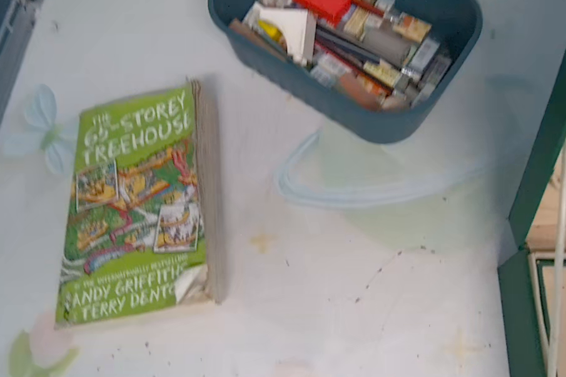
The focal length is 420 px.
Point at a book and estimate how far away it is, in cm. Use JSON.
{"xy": [142, 262], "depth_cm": 33.2}
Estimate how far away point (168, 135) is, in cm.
37.7
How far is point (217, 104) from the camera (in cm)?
43.6
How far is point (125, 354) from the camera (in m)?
0.344
